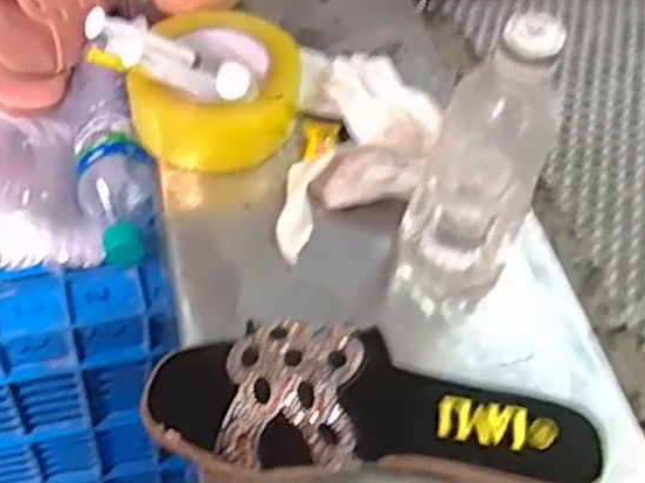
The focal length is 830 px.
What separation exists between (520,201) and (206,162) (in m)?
0.219

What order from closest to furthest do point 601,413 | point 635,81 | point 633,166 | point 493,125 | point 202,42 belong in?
point 493,125
point 601,413
point 202,42
point 633,166
point 635,81

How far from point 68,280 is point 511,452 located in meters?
0.357

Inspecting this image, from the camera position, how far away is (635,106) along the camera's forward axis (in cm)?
72.2

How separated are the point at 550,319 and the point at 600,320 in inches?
2.57

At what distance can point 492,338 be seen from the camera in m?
0.520

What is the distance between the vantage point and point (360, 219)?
56.5 cm

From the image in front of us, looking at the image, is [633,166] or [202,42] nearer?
[202,42]

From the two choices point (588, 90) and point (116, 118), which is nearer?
point (116, 118)

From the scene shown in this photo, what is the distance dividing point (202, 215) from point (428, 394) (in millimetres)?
198

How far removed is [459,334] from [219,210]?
179 mm

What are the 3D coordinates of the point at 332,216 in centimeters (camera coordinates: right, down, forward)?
(0.5, -1.7, 56.8)

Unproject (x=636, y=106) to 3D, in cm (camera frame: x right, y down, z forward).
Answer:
(25.3, -11.0, 72.2)

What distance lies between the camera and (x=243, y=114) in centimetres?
56.2

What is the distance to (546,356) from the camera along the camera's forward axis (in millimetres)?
510

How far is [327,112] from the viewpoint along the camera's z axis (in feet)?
2.009

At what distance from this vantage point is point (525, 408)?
46.8 centimetres

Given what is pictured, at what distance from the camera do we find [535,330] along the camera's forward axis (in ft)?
1.709

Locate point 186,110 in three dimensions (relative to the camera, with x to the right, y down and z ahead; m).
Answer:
(-0.094, -0.090, 0.561)

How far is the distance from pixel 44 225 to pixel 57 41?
0.165 meters

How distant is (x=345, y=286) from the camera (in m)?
0.533

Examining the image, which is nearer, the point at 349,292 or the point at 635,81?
the point at 349,292

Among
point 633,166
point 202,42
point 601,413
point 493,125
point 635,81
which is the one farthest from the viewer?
point 635,81
